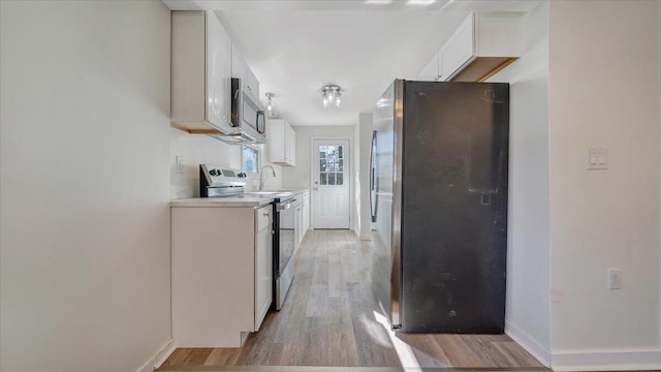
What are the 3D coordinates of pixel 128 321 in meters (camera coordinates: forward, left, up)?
(1.35, 0.97, -0.65)

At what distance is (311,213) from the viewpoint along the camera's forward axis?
19.4 feet

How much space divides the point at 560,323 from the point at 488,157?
1.02 m

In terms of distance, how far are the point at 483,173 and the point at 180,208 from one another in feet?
6.36

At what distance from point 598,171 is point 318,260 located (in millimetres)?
2840

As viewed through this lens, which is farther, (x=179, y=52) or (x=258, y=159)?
(x=258, y=159)

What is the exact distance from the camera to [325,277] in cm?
299

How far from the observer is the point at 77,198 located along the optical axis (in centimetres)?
106

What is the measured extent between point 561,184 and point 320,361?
1.67 m

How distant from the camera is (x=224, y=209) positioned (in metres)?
1.70

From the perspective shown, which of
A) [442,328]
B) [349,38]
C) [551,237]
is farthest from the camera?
[349,38]

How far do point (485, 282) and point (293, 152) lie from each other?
433 centimetres

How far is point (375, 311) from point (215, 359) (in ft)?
3.87

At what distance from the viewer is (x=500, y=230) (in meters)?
1.87

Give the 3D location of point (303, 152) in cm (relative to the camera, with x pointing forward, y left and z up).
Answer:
(596, 58, 71)

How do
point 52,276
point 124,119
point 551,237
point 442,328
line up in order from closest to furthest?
point 52,276 → point 124,119 → point 551,237 → point 442,328

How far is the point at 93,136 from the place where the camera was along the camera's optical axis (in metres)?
1.13

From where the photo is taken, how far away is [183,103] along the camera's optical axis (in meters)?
1.71

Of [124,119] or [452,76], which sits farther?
[452,76]

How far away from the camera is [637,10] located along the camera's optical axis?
153 centimetres

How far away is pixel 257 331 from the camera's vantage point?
1850mm

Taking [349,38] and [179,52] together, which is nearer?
[179,52]

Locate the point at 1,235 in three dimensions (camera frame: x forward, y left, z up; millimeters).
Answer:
(820, 962, -144)
